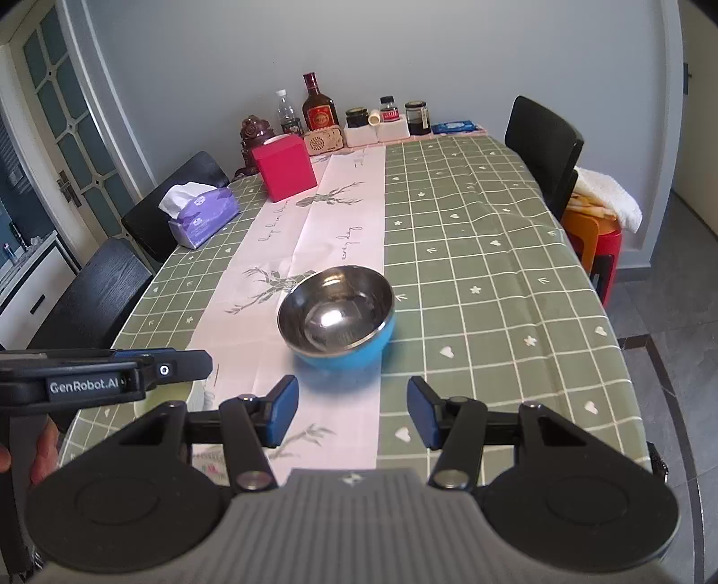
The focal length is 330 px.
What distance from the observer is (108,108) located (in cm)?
91.6

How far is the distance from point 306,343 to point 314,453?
0.12m

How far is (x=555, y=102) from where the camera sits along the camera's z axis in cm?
81.3

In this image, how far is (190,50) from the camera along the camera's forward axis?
0.79 metres

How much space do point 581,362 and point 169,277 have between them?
2.409ft

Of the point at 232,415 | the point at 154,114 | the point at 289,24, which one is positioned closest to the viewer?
the point at 232,415

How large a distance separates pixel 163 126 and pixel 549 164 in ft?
4.17

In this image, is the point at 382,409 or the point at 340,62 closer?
the point at 382,409

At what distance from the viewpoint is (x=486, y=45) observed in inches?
28.96

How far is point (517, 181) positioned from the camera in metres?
0.60

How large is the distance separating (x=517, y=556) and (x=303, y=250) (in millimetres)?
570

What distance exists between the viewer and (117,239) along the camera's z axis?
2.036 ft

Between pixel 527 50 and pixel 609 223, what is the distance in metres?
0.59

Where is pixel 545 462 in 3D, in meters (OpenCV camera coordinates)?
(0.040, 0.033, 0.056)

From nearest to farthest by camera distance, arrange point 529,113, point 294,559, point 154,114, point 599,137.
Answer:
point 294,559 → point 529,113 → point 599,137 → point 154,114

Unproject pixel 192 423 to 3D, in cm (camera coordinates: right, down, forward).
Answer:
(-4.6, 3.4, 8.3)

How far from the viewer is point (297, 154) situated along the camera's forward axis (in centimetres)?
71.4

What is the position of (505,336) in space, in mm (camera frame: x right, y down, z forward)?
(176, 39, 362)

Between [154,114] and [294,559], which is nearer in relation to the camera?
[294,559]

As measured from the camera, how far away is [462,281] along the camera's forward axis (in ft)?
1.45

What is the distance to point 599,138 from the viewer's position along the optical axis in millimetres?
851

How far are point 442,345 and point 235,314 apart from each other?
0.31 metres

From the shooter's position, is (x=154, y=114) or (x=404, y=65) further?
(x=154, y=114)
